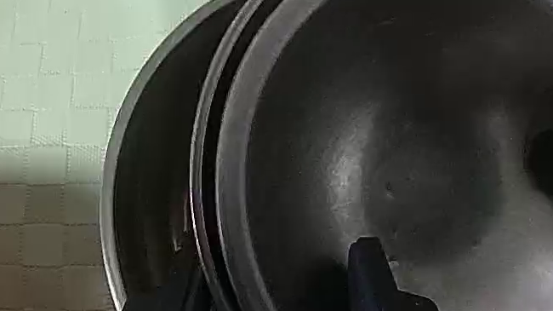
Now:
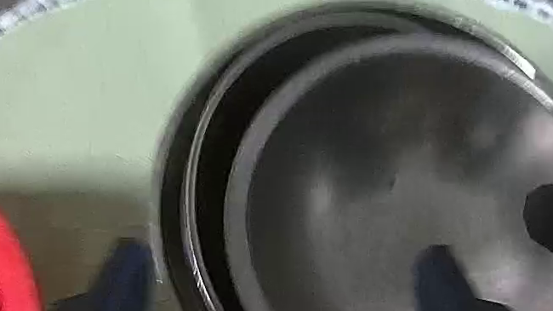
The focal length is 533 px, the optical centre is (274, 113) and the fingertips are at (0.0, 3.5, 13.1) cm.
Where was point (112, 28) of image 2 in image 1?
out of view
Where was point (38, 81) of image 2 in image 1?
out of view
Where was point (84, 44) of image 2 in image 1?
[34, 16]
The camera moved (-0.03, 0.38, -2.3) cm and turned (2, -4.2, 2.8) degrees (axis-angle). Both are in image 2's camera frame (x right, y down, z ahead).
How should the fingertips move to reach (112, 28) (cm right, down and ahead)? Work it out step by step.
Same point in image 1: out of view, so can't triangulate
Estimated depth ≈ 30.0 cm
Right of the camera ≈ -9.5 cm
Down from the camera ≈ -5.0 cm
Offset = (right, down, depth) - fingertips = (-9.5, -5.0, 30.0) - (0.0, 3.5, 13.1) = (-9.5, -8.5, 16.9) cm
If I closed now, would that point be between the fingertips? no
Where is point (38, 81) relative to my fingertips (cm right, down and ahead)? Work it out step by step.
Same point in image 1: out of view, so can't triangulate
Estimated depth ≈ 27.9 cm
Right of the camera ≈ -13.3 cm
Down from the camera ≈ -1.8 cm
Offset = (right, down, depth) - fingertips = (-13.3, -1.8, 27.9) - (0.0, 3.5, 13.1) = (-13.3, -5.3, 14.8) cm
If I closed now, would that point be between the fingertips? no
